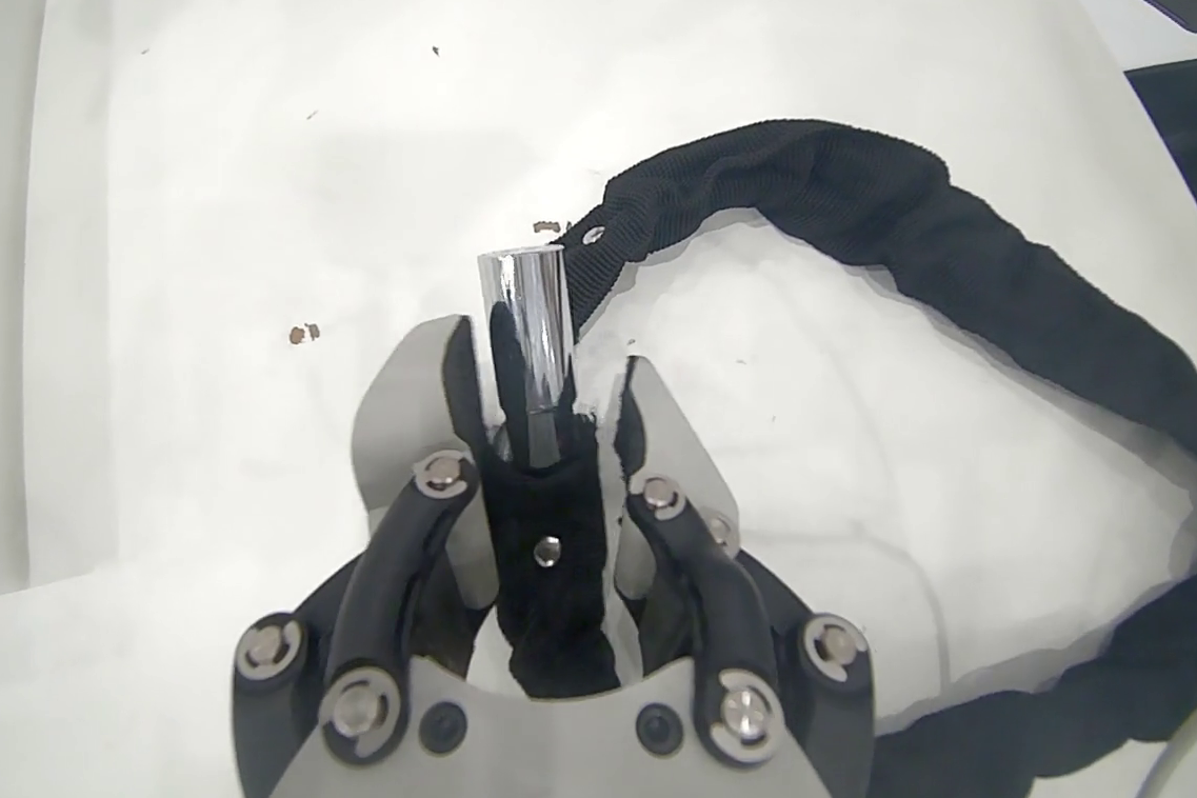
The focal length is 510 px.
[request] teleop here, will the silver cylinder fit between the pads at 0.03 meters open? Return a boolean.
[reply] True
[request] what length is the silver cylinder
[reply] 0.048 meters.
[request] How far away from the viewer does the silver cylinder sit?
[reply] 0.112 meters.
